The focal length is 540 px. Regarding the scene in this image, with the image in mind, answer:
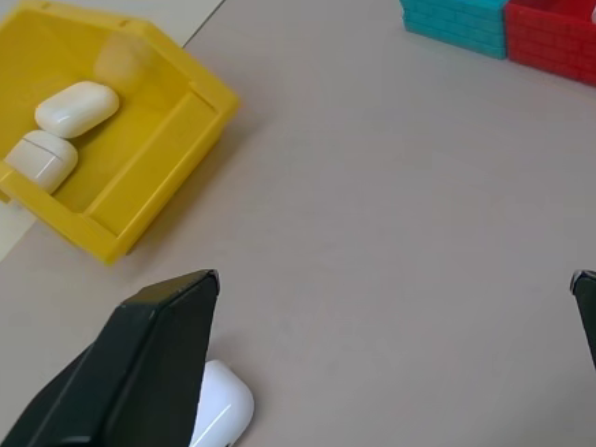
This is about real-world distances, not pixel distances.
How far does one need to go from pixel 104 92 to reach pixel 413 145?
0.690ft

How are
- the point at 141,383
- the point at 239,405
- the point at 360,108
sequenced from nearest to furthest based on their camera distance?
the point at 141,383 → the point at 239,405 → the point at 360,108

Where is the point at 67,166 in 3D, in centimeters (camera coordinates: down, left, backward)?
(-3.6, 14.6, -35.8)

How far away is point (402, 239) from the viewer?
0.251 meters

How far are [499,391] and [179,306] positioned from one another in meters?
0.157

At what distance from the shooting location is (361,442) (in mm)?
207

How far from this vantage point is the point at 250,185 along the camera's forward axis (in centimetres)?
31.0

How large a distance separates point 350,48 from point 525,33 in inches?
4.36

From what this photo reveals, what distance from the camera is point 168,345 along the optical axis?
0.076m

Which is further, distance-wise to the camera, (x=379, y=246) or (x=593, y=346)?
(x=379, y=246)

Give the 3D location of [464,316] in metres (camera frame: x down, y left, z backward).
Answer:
(0.039, -0.070, -0.219)

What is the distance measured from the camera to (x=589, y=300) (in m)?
0.092

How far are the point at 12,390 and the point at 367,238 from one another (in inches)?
8.16

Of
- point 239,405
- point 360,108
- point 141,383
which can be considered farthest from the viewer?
point 360,108

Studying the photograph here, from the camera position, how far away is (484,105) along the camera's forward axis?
0.276m

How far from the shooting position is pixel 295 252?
0.892ft

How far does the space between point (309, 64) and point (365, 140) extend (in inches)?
3.23

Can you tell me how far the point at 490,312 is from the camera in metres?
0.216

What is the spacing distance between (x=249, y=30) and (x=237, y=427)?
0.281m

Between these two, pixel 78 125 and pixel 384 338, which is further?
pixel 78 125

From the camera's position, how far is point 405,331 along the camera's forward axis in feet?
0.740

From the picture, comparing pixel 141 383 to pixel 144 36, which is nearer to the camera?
pixel 141 383

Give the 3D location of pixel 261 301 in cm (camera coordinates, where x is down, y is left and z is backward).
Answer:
(3.8, 1.7, -26.3)
